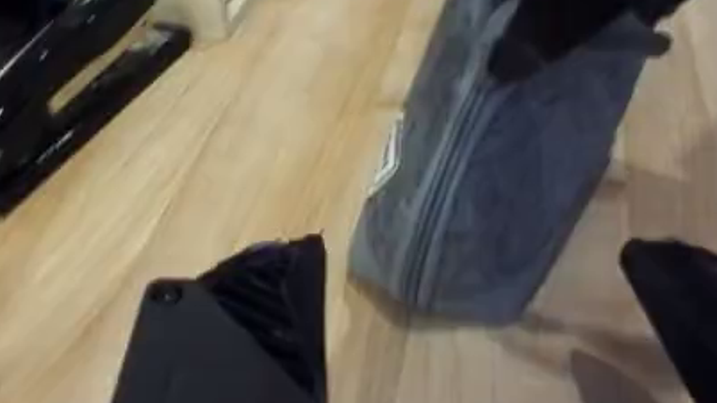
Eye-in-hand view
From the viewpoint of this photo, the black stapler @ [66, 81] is 369 mm away.
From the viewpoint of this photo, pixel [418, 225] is 247 mm away.
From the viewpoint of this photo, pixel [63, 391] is 263 mm away.
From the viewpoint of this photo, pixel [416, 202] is 250 mm away.
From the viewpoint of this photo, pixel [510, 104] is 241 mm away.
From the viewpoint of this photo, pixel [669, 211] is 317 mm away.
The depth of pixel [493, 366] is 261 mm.
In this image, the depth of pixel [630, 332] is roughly 270 mm.
